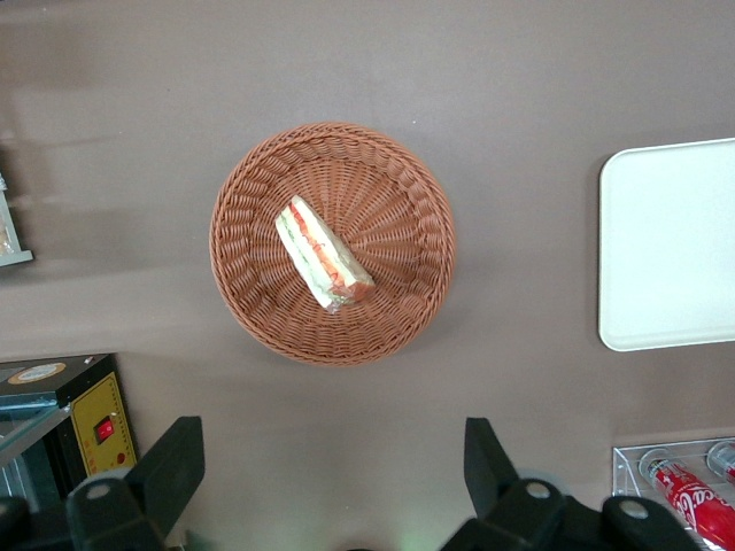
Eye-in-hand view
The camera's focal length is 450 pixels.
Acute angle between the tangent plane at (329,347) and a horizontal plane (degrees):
55
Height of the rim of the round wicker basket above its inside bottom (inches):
2
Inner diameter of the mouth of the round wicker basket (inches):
11
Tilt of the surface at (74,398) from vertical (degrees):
2
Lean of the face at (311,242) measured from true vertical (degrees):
50
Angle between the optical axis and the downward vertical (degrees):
13
